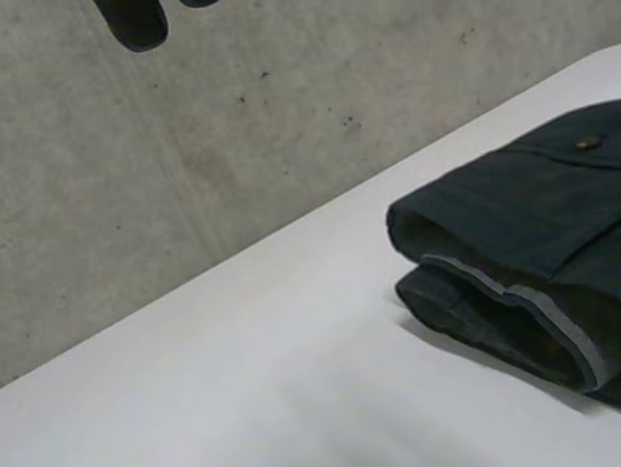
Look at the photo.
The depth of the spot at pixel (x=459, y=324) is 33.8 centimeters.
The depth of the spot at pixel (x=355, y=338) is 40.9 centimeters.
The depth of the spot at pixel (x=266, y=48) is 70.9 centimeters.
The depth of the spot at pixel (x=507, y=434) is 27.1 centimeters.
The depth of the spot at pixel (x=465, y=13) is 80.2 centimeters.
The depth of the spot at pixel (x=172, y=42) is 67.1 centimeters.
